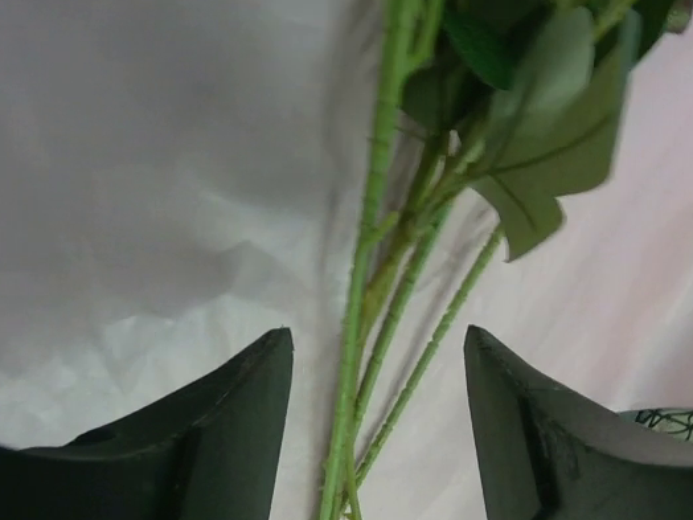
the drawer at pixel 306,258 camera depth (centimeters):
No drawer in this image
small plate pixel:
Can't see any small plate
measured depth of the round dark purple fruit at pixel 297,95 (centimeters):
Round dark purple fruit not visible
